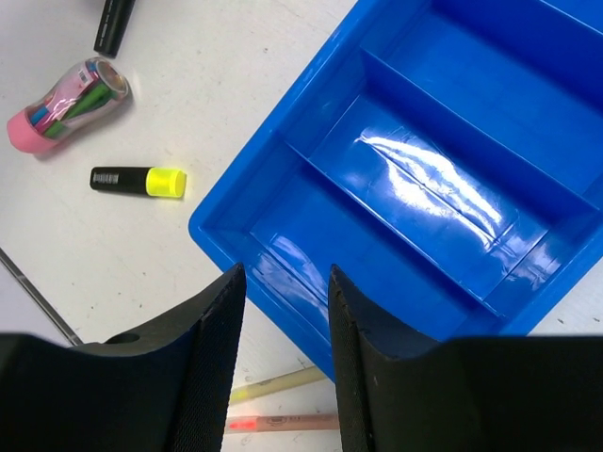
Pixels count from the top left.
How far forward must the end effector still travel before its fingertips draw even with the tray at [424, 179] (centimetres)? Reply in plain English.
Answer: 13.5 centimeters ahead.
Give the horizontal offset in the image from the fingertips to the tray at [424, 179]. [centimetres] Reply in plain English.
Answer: 10.2 centimeters to the right, more or less.
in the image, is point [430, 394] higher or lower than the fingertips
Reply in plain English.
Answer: In the image, point [430, 394] appears lower than the fingertips.
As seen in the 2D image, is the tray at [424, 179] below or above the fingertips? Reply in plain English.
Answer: In the 2D image, the tray at [424, 179] is above the fingertips.
